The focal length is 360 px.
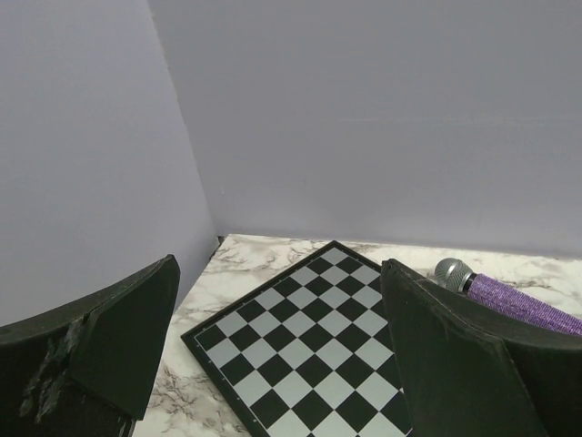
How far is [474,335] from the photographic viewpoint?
0.072m

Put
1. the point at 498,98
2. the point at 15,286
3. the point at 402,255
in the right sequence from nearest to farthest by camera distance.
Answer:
1. the point at 15,286
2. the point at 498,98
3. the point at 402,255

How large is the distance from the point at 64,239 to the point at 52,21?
0.807 ft

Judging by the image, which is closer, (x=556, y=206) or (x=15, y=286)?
(x=15, y=286)

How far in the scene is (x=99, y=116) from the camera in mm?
462

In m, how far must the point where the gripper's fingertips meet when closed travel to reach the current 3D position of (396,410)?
0.334

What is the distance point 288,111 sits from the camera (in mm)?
589

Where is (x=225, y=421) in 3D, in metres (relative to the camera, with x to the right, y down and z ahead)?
(-0.081, 0.240, 0.426)

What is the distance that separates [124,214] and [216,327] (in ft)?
0.700

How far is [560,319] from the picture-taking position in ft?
1.486

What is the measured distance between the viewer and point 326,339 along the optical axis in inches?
19.17

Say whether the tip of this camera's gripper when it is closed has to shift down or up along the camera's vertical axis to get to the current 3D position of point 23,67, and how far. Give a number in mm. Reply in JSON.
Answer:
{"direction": "up", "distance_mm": 179}

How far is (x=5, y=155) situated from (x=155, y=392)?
13.10 inches

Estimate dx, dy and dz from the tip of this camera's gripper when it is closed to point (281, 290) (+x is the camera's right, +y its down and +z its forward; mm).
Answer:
(-13, 91, 425)

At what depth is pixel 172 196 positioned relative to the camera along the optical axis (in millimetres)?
626

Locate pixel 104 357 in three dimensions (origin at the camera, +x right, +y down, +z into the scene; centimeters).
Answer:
(-5.0, 3.5, 9.3)

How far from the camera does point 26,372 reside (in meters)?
0.066

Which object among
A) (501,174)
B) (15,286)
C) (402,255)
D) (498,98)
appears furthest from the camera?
(402,255)

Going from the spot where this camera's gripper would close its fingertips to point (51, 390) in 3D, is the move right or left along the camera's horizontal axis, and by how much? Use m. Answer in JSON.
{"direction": "left", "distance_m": 0.044}

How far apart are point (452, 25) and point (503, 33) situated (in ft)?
0.211

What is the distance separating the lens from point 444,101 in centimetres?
51.8

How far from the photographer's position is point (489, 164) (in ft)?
1.811

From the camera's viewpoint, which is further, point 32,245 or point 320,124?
point 320,124

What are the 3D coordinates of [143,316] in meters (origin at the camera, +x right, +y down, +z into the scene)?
(-0.049, 0.031, 0.116)

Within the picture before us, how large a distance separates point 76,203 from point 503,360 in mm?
484

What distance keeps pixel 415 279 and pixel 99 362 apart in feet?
0.308

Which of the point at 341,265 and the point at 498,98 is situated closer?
the point at 498,98
